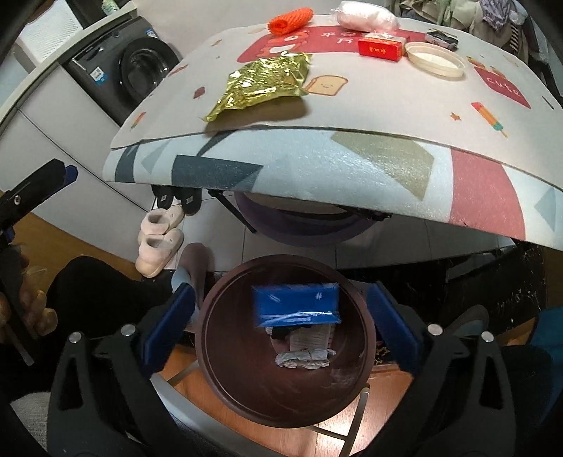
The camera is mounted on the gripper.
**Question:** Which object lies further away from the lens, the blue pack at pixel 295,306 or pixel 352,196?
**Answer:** blue pack at pixel 295,306

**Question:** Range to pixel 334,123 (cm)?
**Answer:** 16.6

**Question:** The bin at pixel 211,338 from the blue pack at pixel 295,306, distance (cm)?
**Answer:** 16.4

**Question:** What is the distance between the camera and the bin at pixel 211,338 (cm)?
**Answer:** 29.7

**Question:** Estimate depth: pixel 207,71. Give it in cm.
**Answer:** 31.1

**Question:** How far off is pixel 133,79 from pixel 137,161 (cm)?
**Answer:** 98.2

